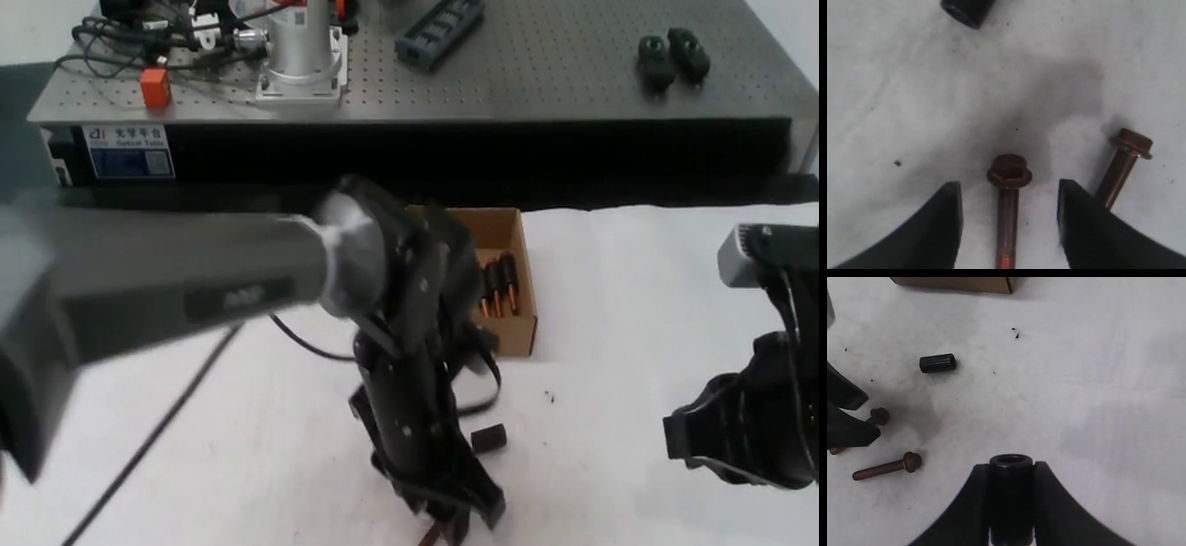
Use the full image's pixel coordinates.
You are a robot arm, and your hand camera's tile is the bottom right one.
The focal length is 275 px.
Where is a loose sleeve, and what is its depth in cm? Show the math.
Pixel: (937, 364)
Edges: (919, 365), (955, 361)
Size in the image = sqrt((955 - 919)^2 + (365 - 361)^2) = 36 px
True size: about 3.5 cm
Distance from the camera = focal length * true size / size in the image = 275 * 3.5 / 36 = 26.7 cm
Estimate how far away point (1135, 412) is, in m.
0.235
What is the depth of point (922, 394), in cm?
27.9
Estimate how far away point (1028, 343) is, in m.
0.267
